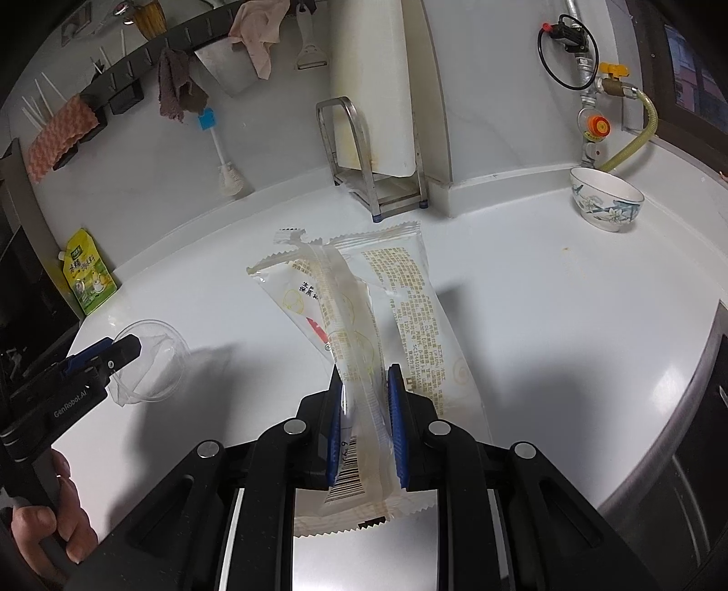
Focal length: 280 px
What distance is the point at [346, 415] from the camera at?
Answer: 9.6 centimeters
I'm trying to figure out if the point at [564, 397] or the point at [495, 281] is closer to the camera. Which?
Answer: the point at [564, 397]
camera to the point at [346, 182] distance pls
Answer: 43.8 centimeters
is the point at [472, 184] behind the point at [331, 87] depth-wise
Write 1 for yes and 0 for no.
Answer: 0
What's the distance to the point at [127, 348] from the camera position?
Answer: 15.1 centimeters
